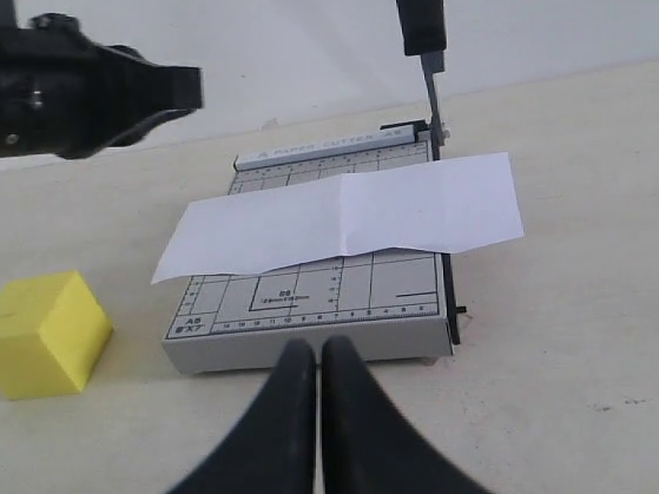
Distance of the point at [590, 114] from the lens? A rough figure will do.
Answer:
Approx. 516 mm
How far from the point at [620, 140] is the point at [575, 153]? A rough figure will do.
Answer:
Approx. 36 mm
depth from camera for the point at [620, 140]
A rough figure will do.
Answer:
Approx. 474 mm
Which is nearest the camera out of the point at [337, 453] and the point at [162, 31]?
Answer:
The point at [337, 453]
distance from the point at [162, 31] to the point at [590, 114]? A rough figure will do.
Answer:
Approx. 433 mm
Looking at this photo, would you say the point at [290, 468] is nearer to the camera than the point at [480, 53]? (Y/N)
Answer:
Y
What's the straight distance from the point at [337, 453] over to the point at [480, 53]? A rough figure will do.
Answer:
Approx. 569 mm
